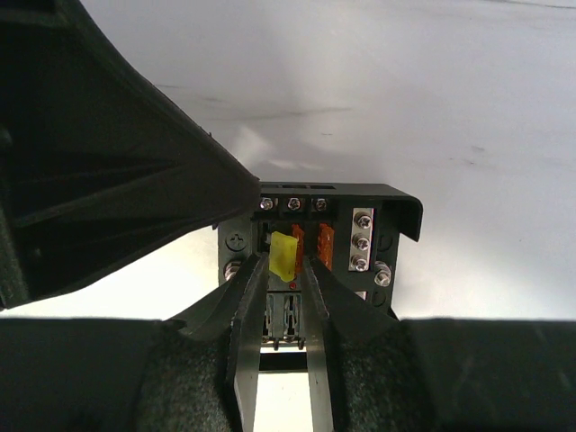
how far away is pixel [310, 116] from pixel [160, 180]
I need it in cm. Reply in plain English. About 9 cm.
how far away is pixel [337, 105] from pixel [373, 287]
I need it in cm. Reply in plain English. About 9 cm.
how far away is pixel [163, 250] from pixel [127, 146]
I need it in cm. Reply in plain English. About 9 cm.
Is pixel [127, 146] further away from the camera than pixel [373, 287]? No
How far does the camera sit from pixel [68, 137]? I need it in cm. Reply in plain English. Somewhere near 8 cm.
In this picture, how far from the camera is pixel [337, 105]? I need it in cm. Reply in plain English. About 17 cm.
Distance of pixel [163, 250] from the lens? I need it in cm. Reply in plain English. It's roughly 18 cm from the lens.
